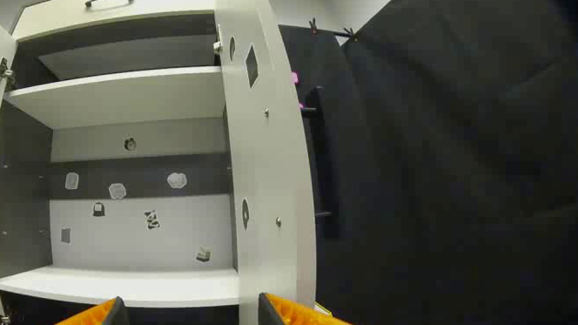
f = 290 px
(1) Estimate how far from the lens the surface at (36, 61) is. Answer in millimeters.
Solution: 440 millimeters.
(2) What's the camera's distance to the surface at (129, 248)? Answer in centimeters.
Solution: 58.7 centimeters.
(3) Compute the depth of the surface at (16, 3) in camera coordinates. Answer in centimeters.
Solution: 104.2 centimeters.
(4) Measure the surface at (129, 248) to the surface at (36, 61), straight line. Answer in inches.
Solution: 24.6 inches.
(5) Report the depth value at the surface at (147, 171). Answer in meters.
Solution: 0.646 meters.
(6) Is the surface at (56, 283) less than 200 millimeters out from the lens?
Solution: No.
